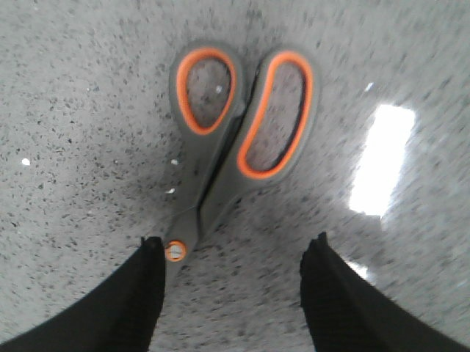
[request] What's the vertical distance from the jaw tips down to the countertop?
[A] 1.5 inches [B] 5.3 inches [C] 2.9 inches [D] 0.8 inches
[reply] [C] 2.9 inches
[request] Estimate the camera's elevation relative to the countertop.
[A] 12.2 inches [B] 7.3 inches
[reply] [B] 7.3 inches
